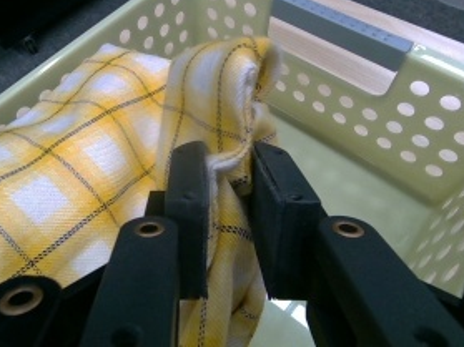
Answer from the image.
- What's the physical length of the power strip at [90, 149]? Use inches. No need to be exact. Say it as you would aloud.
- Not found.
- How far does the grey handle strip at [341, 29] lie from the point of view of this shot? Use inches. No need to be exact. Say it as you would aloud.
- Seven inches.
